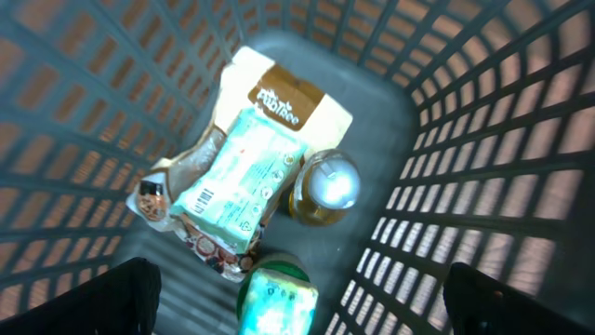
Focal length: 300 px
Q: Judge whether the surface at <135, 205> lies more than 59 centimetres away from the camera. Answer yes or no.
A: no
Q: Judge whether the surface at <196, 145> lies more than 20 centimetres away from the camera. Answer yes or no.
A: yes
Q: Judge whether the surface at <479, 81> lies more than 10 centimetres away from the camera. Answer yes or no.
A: yes
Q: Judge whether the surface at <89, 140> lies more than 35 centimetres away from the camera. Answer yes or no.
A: no
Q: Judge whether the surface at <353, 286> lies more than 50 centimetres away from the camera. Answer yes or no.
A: no
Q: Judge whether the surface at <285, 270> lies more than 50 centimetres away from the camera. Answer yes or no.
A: no
